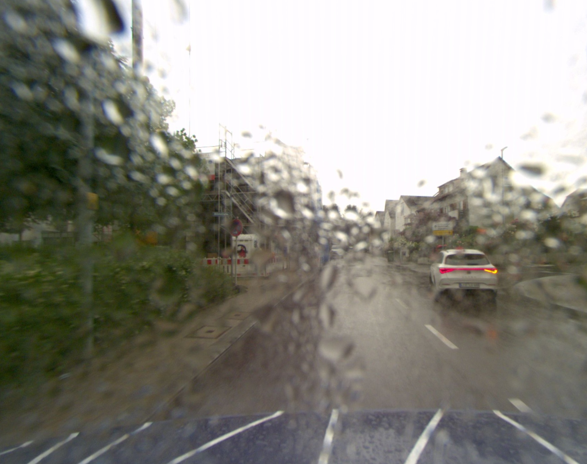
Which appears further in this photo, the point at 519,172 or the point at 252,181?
the point at 519,172

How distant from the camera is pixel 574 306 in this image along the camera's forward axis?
22.0 ft

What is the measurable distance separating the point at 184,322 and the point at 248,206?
47.9ft

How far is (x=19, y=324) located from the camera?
3566 mm

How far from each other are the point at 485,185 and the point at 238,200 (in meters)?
27.1

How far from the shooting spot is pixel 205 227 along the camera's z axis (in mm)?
19364

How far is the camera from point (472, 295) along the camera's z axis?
24.2 ft

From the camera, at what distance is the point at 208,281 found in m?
8.33

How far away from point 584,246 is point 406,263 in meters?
13.0

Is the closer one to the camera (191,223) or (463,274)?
(463,274)

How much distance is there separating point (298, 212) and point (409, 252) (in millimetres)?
14229

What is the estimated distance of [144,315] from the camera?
5446mm

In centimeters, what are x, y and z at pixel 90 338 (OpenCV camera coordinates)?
(-264, 143, 449)

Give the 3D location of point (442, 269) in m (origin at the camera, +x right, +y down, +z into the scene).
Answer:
(4.22, 1.05, 8.25)

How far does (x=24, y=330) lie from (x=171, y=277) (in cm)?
297

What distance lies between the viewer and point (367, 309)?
800cm

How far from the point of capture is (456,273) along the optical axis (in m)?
7.69

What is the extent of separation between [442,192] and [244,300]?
3687 cm

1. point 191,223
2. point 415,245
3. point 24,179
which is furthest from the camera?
point 415,245

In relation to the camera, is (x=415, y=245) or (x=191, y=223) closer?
(x=191, y=223)

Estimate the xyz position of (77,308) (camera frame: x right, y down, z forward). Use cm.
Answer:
(-258, 95, 418)

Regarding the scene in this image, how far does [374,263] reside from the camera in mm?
28758

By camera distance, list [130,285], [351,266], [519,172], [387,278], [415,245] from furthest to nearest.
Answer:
[519,172], [415,245], [351,266], [387,278], [130,285]
